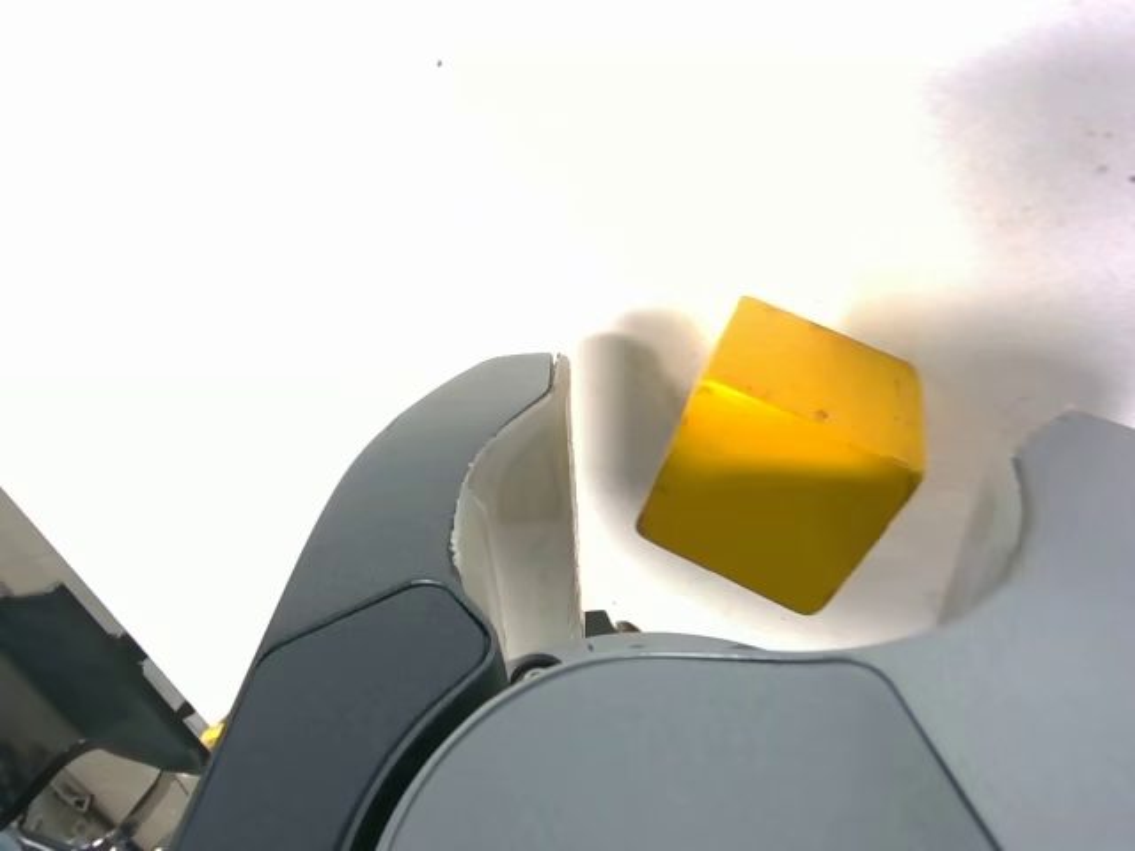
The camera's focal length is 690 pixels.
Estimate the yellow cube's real width, not how big it looks in the image. Answer: I'd say 4.0 centimeters.
From this vantage point, how far off is the yellow cube? Answer: Estimated at 12.1 centimeters.
